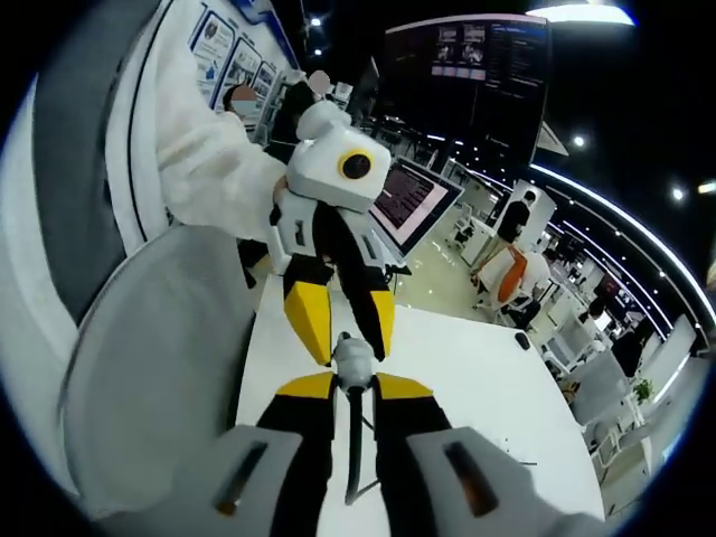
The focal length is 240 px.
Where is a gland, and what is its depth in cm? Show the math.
Location: (352, 359)
Edge pixels: (333, 361), (373, 361)
Size in the image = 373 - 333 = 40 px
Physical size ≈ 2.2 cm
Distance = focal length · physical size / size in the image = 240 · 2.2 / 40 = 13.2 cm
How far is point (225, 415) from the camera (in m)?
0.283
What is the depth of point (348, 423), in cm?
34.6
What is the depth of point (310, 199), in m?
0.193
